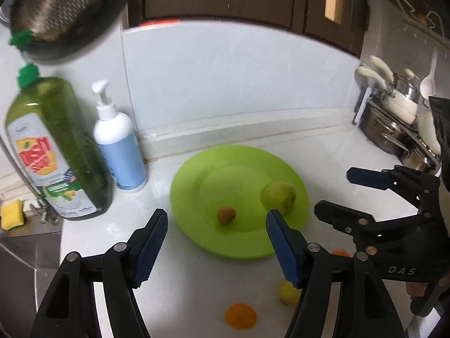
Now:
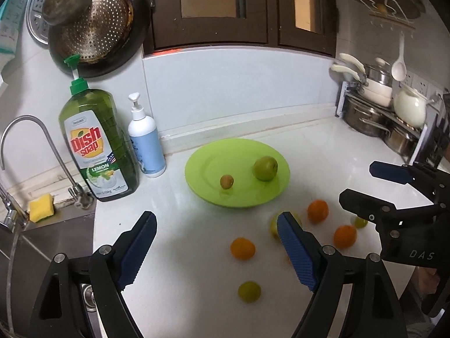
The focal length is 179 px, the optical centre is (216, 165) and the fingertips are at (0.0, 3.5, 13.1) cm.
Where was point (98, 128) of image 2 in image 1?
[47, 138]
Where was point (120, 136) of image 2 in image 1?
[81, 143]
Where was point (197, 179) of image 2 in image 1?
[187, 201]
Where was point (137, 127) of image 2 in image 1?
[104, 131]
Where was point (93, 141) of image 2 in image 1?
[42, 155]
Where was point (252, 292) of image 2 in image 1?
out of view
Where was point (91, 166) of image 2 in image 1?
[47, 184]
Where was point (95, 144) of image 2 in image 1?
[46, 158]
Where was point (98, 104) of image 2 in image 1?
[46, 103]
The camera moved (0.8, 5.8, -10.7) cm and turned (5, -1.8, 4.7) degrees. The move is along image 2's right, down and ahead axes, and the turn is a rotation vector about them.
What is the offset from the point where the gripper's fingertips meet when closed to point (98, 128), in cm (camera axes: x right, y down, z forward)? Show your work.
Same point in image 1: (47, 138)
Lens distortion: too large to triangulate
Depth ≈ 24.5 cm
Right of the camera ≈ -19.5 cm
Down from the camera ≈ -6.1 cm
From the fingertips = (right, down, depth) − fingertips = (-19.5, -6.1, 24.5) − (0.0, 3.5, 13.1) = (-19.5, -9.6, 11.4) cm
Is that point where the fingertips would close? no
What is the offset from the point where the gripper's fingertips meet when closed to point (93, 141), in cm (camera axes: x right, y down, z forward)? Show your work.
Same point in image 1: (42, 155)
Lens distortion: too large to triangulate
Depth ≈ 24.9 cm
Right of the camera ≈ -20.9 cm
Down from the camera ≈ -4.2 cm
From the fingertips = (right, down, depth) − fingertips = (-20.9, -4.2, 24.9) − (0.0, 3.5, 13.1) = (-20.9, -7.7, 11.8) cm
Is that point where the fingertips would close? no
